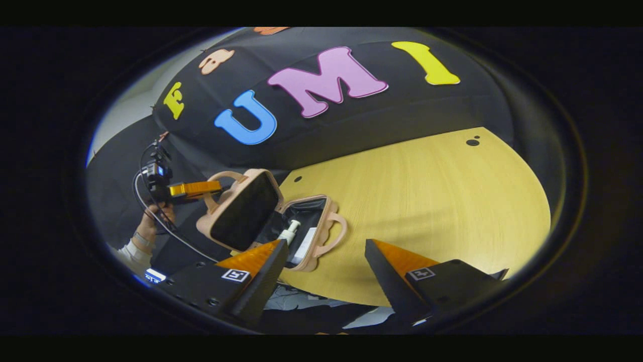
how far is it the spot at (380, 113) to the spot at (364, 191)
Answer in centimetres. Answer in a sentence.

The estimated distance from the spot at (364, 191) to the spot at (380, 113) is 37.5 centimetres.

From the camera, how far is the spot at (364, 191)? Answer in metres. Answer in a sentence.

The distance between the lens and the spot at (364, 191) is 0.497 metres.

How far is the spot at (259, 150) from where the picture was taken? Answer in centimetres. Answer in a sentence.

The spot at (259, 150) sits 72.2 centimetres from the camera.

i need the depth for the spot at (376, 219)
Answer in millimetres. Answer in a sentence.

The estimated depth of the spot at (376, 219) from the camera is 393 millimetres.

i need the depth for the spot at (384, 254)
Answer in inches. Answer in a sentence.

The spot at (384, 254) sits 4.3 inches from the camera.

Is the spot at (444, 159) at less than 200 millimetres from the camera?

no

